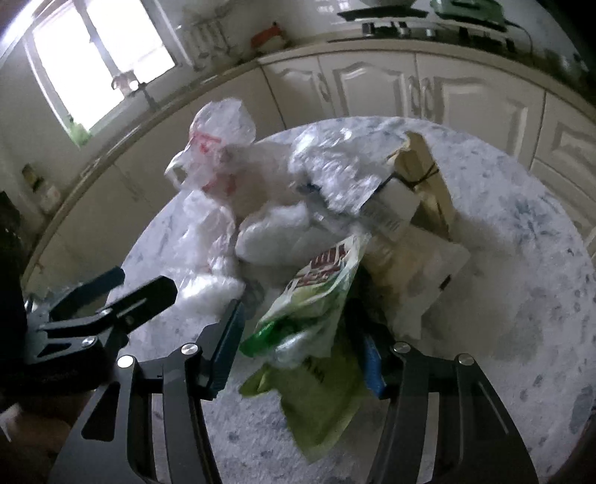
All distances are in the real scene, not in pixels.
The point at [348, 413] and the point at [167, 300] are 115 mm apart.
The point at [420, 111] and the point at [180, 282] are 797 mm apart.
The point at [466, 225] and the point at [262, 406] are 198 mm apart.
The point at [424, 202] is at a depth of 137 mm.
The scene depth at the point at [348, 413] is 98 mm.
